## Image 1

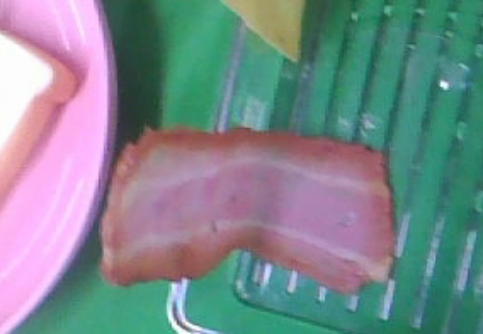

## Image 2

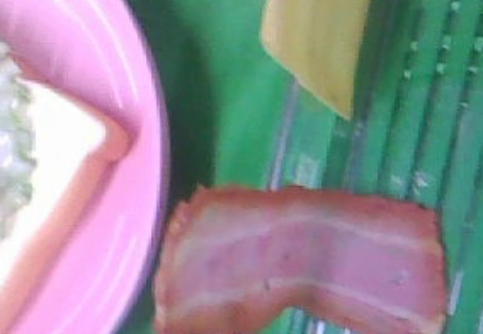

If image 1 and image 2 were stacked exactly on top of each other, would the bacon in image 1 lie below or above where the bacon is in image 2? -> above
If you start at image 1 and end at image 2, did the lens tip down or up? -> up
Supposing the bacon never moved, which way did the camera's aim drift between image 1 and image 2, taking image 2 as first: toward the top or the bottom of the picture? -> the bottom
